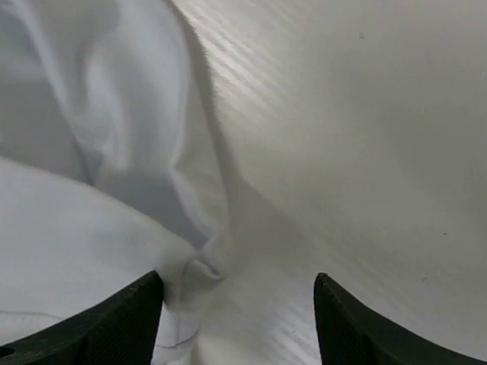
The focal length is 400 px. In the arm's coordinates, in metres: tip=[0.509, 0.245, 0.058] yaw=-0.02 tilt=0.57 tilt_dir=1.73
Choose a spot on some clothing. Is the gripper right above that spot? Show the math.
Clothing: at (18, 191)
Where the gripper would land: (250, 245)
Error right in the image ~ -0.086 m
Error up in the image ~ 0.030 m
Image right, in the arm's axes = (cos(yaw), sin(yaw)) = (cos(-0.02), sin(-0.02)) = (1.000, -0.020)
Image up, in the arm's axes = (-sin(yaw), cos(yaw)) = (0.020, 1.000)
Move = error right * image right + error up * image up = -0.086 * (1.000, -0.020) + 0.030 * (0.020, 1.000) = (-0.085, 0.032) m
Goal = tip + move = (0.509, 0.245) + (-0.085, 0.032) = (0.424, 0.277) m
Distance to move = sqrt((-0.085)**2 + 0.032**2) = 0.091 m
Lined up (within 0.02 m)? 0.091 >= 0.02, so no
